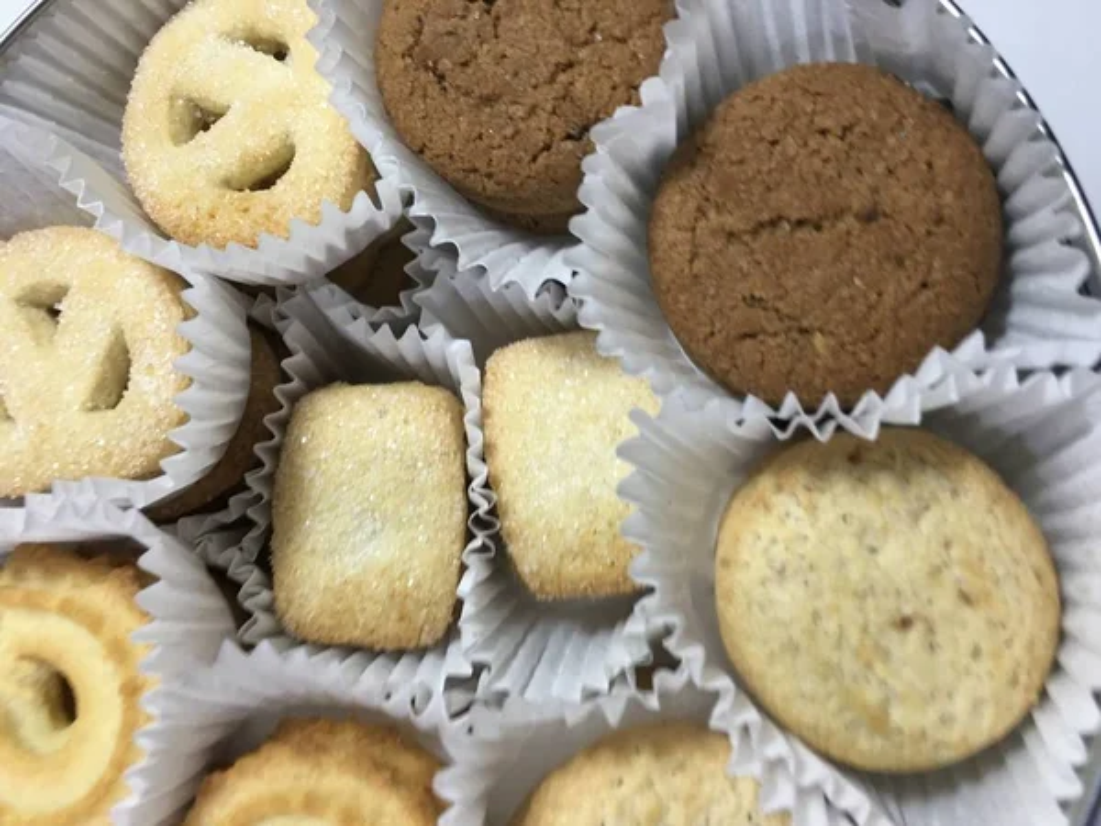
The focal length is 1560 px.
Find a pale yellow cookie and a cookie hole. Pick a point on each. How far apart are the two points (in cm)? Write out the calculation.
Pale yellow cookie: at (889, 599), depth ≈ 20.5 cm
Cookie hole: at (111, 375), depth ≈ 24.0 cm
Gap in the image plane ≈ 11.6 cm
Depth gap = 24.0 - 20.5 = 3.5 cm
Total distance = sqrt(gap in the image plane^2 + depth gap^2) = sqrt(11.6^2 + 3.5^2) = 12.1 cm
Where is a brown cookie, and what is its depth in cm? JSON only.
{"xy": [822, 234], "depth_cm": 21.2}
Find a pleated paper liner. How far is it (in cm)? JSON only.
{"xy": [489, 577], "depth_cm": 23.7}
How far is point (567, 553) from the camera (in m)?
0.232
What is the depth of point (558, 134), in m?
0.228
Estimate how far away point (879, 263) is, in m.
0.211
